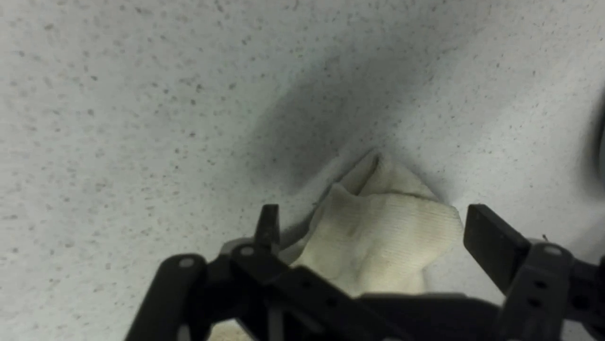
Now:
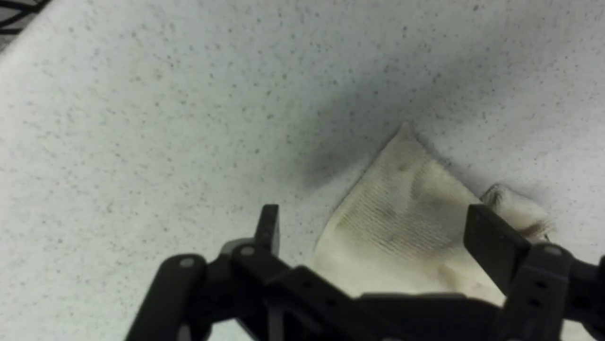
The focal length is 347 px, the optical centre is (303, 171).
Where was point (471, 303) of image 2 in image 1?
on the gripper
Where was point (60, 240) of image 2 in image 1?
out of view
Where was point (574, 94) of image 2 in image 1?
out of view
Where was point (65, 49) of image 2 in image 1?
out of view
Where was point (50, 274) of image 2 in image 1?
out of view
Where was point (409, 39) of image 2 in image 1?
out of view
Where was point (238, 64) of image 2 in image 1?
out of view
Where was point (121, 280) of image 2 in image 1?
out of view
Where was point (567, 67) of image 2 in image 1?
out of view
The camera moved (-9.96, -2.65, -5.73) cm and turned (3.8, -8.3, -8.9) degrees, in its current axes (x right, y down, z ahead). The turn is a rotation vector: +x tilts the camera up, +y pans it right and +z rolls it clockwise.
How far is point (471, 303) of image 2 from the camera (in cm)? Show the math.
In image 1: it moves with the camera, so can't triangulate
Depth: about 9.3 cm
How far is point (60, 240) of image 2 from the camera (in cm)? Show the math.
In image 1: out of view, so can't triangulate
Depth: about 18.4 cm
